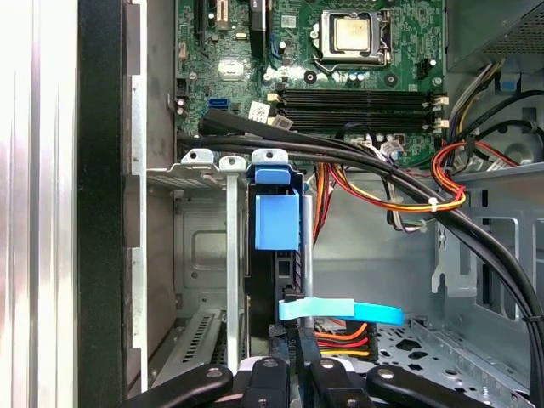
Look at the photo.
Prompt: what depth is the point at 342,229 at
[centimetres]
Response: 31.9 cm

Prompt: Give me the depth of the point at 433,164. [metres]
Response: 0.276 m

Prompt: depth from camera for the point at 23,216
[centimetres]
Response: 30.8 cm

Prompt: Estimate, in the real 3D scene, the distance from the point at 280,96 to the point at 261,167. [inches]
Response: 6.1 in

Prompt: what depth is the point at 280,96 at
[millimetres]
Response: 293 mm

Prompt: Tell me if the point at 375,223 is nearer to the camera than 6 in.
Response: nope

